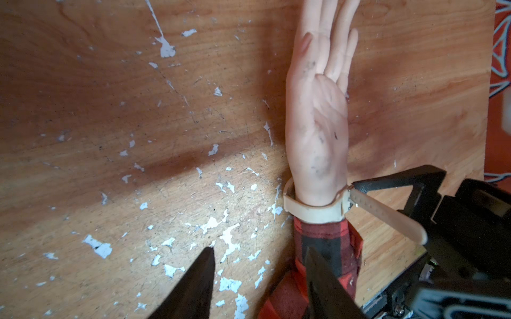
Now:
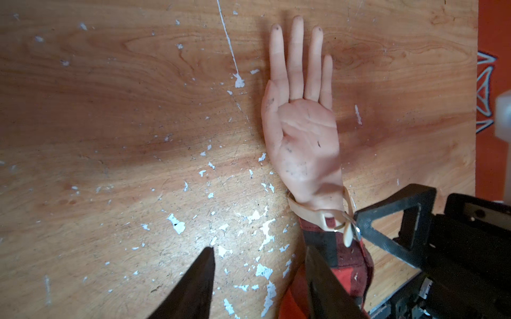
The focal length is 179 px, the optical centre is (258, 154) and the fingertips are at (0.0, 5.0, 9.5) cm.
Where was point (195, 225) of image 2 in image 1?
[127, 244]
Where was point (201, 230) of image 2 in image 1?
[136, 250]
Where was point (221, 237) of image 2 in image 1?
[166, 254]
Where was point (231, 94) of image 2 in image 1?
[156, 68]
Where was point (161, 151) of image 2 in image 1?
[56, 155]
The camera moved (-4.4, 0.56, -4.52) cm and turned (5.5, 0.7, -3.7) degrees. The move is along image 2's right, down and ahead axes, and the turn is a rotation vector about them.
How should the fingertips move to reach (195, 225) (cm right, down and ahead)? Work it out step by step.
Match in image 1: (127, 244)
Lens distortion: small
Corrected for the turn = (127, 244) rotated by (-5.5, -0.7, 3.7) degrees = (110, 258)
Shift in x = 110 - 195 = -85 px
Pixels from centre = 110 - 258 = -148 px
Depth = (focal length * move right - pixels from centre * move ahead) / shift = (179 * (-4.4) - (-148) * (-4.52)) / (-85) = (-787.6 - 668.96) / (-85) = -1456.56 / (-85) = 17.1 cm
Right of the camera: about -6.0 cm
Down from the camera: about 6.4 cm
From the fingertips = (right, down, depth) - fingertips = (-6.0, 6.4, 17.1) - (0.0, 5.0, 9.5) = (-6.0, 1.4, 7.6) cm
Between the fingers? no
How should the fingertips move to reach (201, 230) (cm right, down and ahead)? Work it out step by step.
Match in image 1: (136, 250)
Lens distortion: small
Corrected for the turn = (136, 250) rotated by (-5.5, -0.7, 3.7) degrees = (119, 265)
Shift in x = 119 - 201 = -82 px
Pixels from centre = 119 - 258 = -139 px
Depth = (focal length * move right - pixels from centre * move ahead) / shift = (179 * (-4.4) - (-139) * (-4.52)) / (-82) = (-787.6 - 628.28) / (-82) = -1415.88 / (-82) = 17.3 cm
Right of the camera: about -5.6 cm
Down from the camera: about 6.9 cm
From the fingertips = (right, down, depth) - fingertips = (-5.6, 6.9, 17.3) - (0.0, 5.0, 9.5) = (-5.6, 1.9, 7.8) cm
Between the fingers? no
